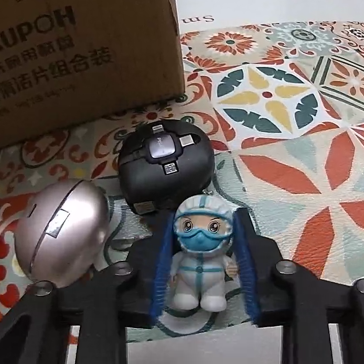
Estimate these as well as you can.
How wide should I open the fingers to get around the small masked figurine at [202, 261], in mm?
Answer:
21 mm wide.
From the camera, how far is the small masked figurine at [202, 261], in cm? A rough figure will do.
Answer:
Around 10 cm.
